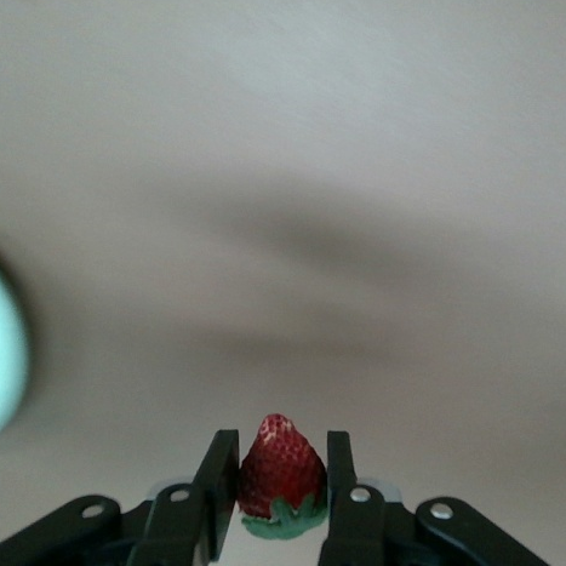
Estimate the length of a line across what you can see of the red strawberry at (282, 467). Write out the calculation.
Actual size ~ 3.9 cm
Opposite edges: (282, 415), (282, 538)
Apparent size = 538 - 415 = 123 px
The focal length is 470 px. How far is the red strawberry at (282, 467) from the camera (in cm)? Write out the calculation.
Depth = focal length * actual size / apparent size = 470 * 3.9 / 123 = 14.9 cm
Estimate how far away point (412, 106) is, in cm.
28.2
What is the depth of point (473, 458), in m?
0.353
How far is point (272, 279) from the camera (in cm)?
31.8
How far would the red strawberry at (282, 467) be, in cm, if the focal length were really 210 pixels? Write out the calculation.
Depth = focal length * actual size / apparent size = 210 * 3.9 / 123 = 6.7 cm
